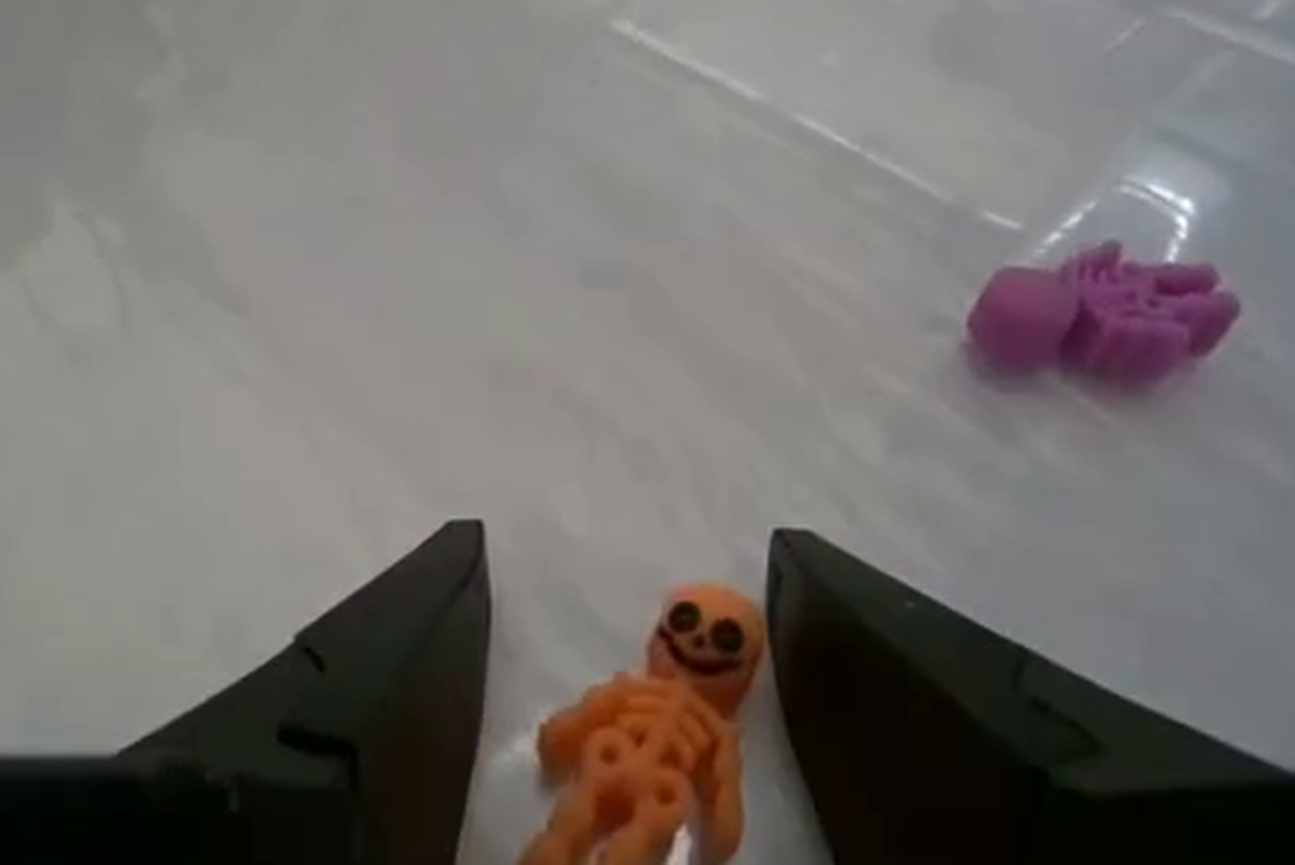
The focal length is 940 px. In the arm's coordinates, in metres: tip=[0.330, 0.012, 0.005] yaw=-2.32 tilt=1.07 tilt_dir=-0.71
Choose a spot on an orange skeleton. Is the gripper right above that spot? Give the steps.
Orange skeleton: pixel (648, 737)
Where the gripper would land: (630, 604)
Gap right in the image ≈ 0.001 m
Gap up in the image ≈ -0.020 m
Image right, in the arm's axes = (cos(yaw), sin(yaw)) = (cos(-2.32), sin(-2.32)) = (-0.681, -0.732)
Image up, in the arm's axes = (-sin(yaw), cos(yaw)) = (0.732, -0.681)
Move = gap right · image right + gap up · image up = 0.001 · (-0.681, -0.732) + (-0.020) · (0.732, -0.681) = (-0.015, 0.013) m
Target = tip + move = (0.330, 0.012) + (-0.015, 0.013) = (0.315, 0.025) m
Distance to move = √((-0.015)² + 0.013²) = 0.01985 m
Lined up (within 0.02 m)? 0.01985 < 0.02, so yes
